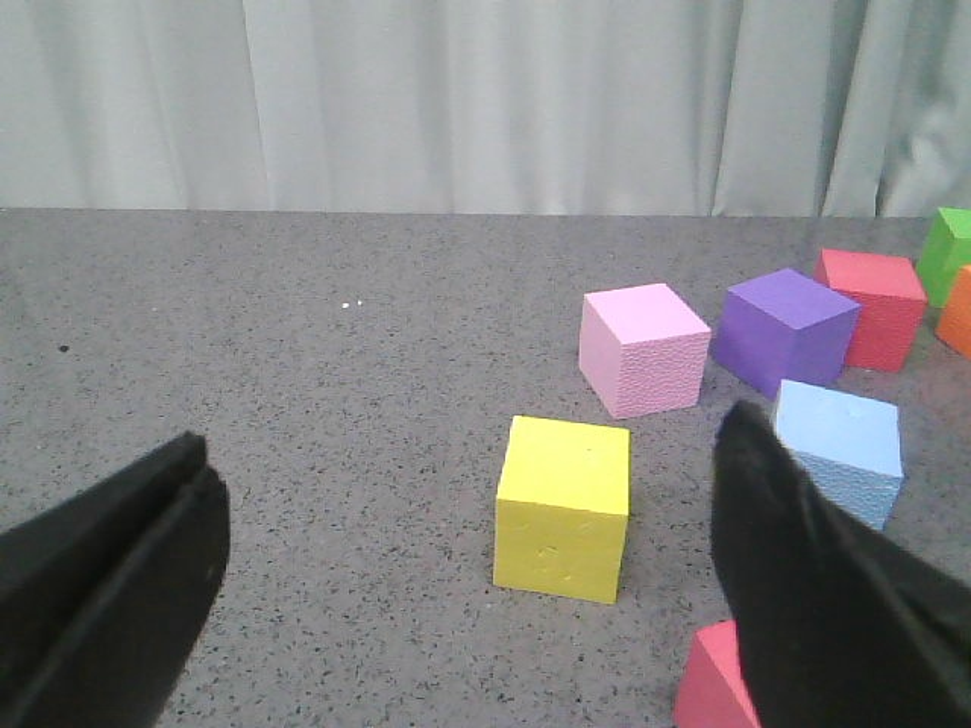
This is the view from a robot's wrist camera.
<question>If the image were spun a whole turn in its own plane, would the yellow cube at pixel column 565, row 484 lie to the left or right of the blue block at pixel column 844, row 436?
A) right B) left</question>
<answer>B</answer>
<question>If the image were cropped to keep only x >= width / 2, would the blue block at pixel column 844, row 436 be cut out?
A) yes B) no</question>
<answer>B</answer>
